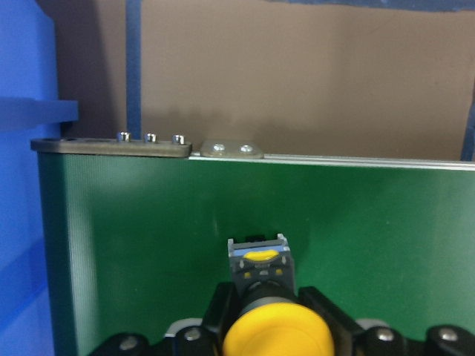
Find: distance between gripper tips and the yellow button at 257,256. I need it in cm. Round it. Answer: 2 cm
